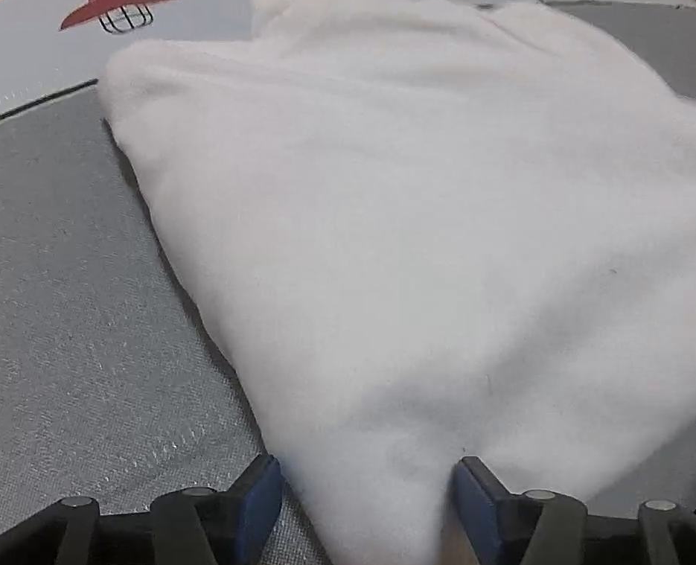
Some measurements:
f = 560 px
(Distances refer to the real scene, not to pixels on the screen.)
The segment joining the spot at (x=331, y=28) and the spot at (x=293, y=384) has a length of 18 cm.
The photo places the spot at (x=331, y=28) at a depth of 25 cm.
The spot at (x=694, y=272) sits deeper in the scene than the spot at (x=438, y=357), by 3 cm.
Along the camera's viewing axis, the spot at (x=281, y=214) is 19 cm out.
